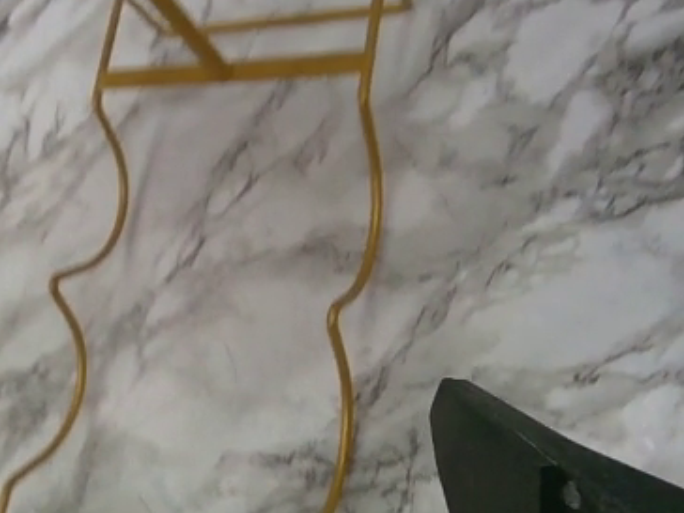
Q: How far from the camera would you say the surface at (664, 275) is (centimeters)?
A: Depth: 34.5 centimeters.
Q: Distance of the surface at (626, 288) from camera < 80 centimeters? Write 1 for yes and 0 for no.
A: 1
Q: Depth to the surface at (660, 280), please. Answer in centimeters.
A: Around 34.5 centimeters.
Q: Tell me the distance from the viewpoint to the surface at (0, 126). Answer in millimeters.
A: Estimated at 503 millimeters.
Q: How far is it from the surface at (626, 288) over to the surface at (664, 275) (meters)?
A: Close to 0.015 meters.
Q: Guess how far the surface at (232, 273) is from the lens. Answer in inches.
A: It's 16.2 inches away.
